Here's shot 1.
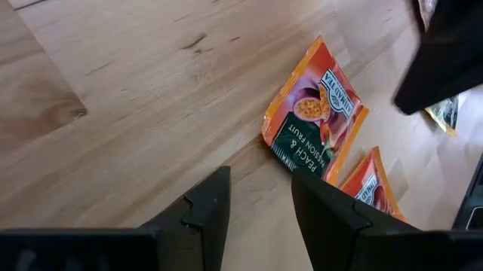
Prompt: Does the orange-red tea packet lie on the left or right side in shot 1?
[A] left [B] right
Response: B

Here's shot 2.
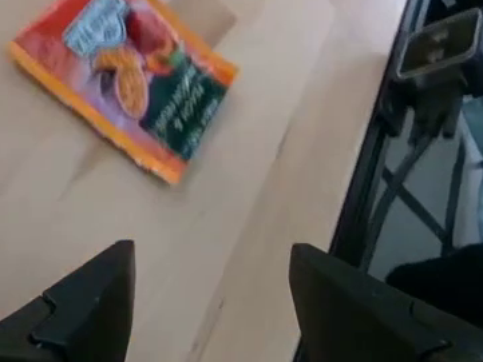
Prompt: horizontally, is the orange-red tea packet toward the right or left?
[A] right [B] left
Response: B

